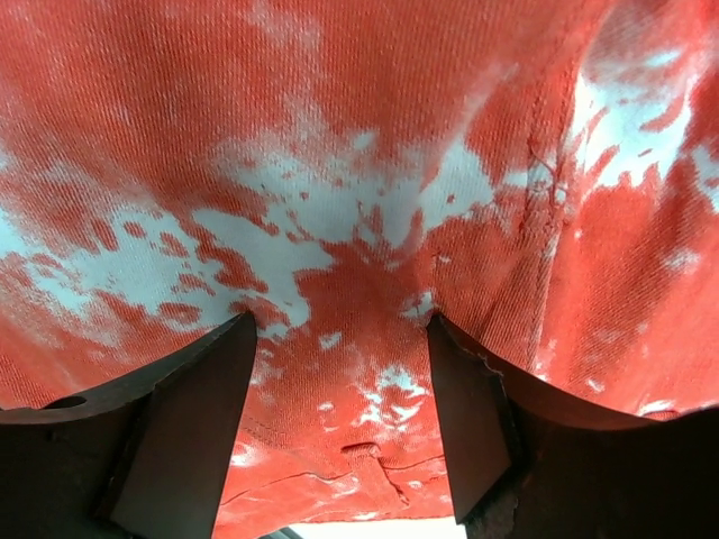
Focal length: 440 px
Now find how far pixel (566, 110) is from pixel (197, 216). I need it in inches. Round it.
about 4 in
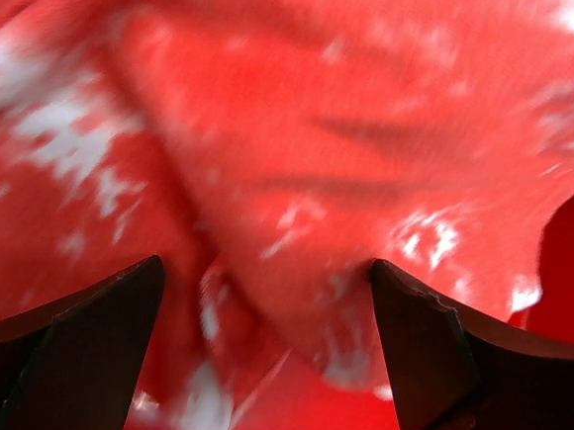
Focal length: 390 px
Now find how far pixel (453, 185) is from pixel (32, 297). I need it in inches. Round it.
about 7 in
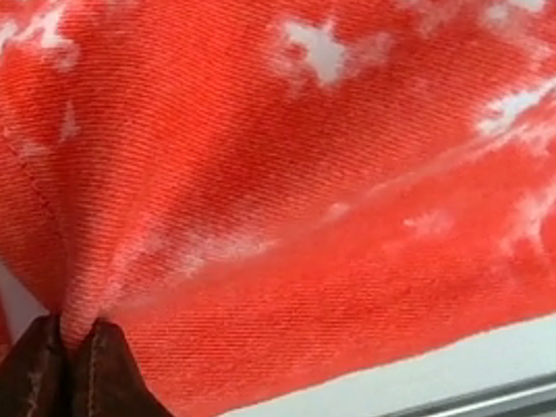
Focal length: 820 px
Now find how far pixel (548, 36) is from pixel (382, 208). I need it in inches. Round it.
about 2 in
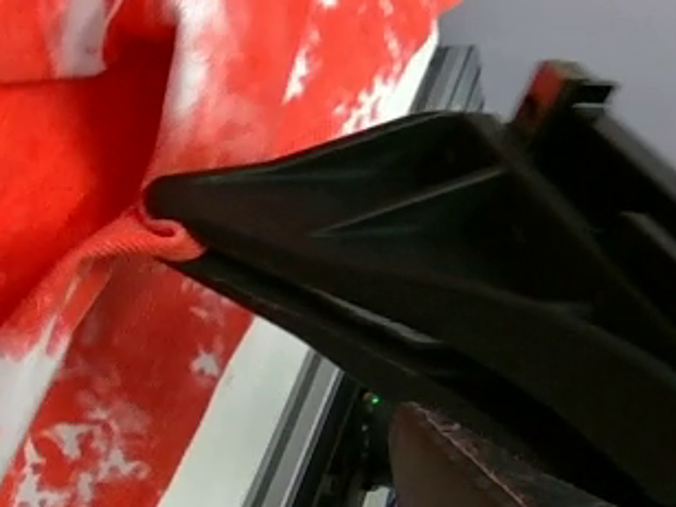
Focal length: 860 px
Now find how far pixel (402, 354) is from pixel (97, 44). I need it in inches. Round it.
about 4 in
